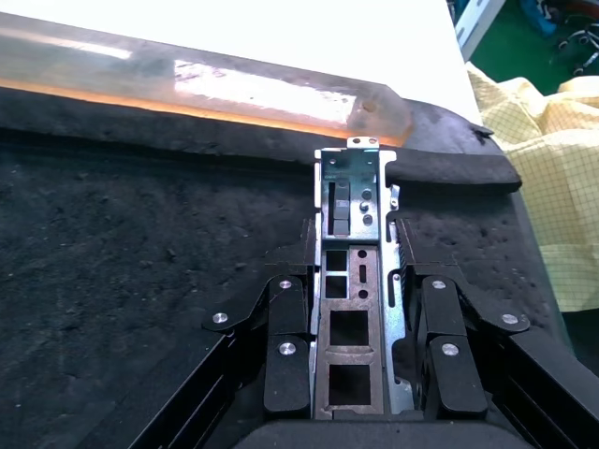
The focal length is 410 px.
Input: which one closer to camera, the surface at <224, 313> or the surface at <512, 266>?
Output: surface at <224, 313>
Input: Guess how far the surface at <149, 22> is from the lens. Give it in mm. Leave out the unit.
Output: 250
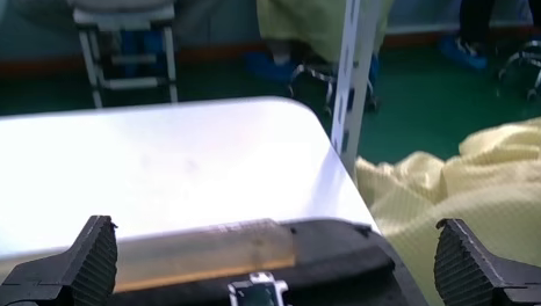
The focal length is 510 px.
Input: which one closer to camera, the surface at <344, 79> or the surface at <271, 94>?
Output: surface at <344, 79>
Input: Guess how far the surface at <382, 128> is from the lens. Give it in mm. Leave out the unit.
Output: 2087
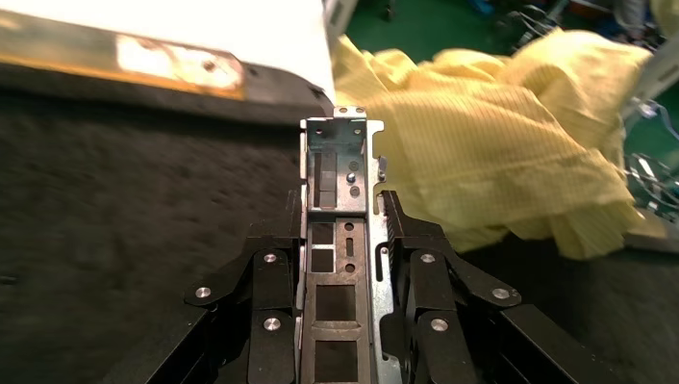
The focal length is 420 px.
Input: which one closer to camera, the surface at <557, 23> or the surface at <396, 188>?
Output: surface at <396, 188>
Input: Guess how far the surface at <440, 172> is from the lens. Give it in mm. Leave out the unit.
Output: 383
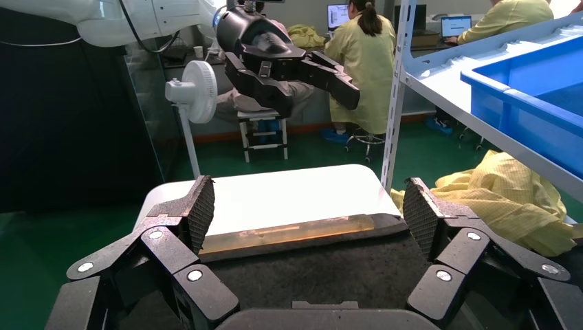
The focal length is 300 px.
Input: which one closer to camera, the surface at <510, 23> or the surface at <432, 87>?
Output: surface at <432, 87>
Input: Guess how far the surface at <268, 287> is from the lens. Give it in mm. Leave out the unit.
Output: 481
